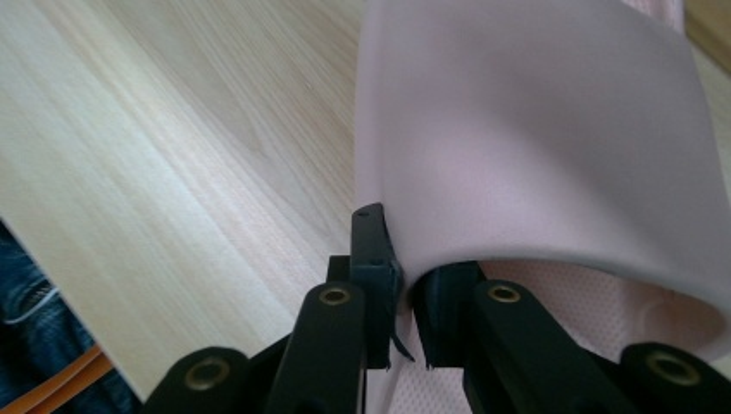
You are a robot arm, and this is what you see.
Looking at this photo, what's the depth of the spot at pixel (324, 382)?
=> 2.1 in
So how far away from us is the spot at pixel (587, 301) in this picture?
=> 6.2 in
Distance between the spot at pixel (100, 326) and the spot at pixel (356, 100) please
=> 6.5 in
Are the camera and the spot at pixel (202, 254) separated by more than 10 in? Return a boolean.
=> false
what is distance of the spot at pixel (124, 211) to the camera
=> 7.3 in
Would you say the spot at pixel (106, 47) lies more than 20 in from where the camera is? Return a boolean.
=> false
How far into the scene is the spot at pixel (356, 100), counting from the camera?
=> 6.9 in
